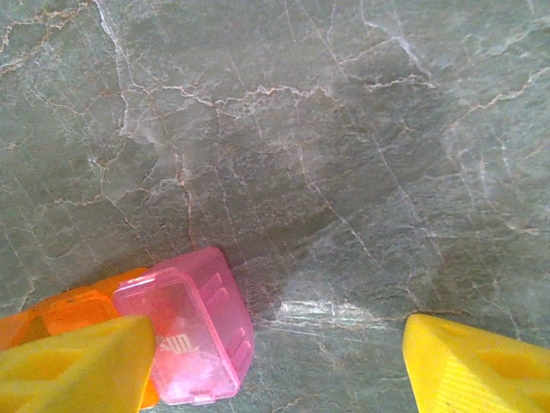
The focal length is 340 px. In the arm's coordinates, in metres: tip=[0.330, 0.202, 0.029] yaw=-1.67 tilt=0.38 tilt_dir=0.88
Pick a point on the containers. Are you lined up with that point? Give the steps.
Containers: at (193, 330)
Spot straight below the gripper: (292, 307)
Gap right in the image ≈ -0.020 m
Gap up in the image ≈ 0.003 m
Image right, in the arm's axes = (cos(yaw), sin(yaw)) = (cos(-1.67), sin(-1.67)) = (-0.099, -0.995)
Image up, in the arm's axes = (-sin(yaw), cos(yaw)) = (0.995, -0.099)
Move = gap right * image right + gap up * image up = -0.020 * (-0.099, -0.995) + 0.003 * (0.995, -0.099) = (0.005, 0.020) m
Target = tip + move = (0.330, 0.202) + (0.005, 0.020) = (0.335, 0.222) m
Distance to move = sqrt(0.005^2 + 0.020^2) = 0.021 m
Lined up (within 0.02 m)? 0.021 >= 0.02, so no
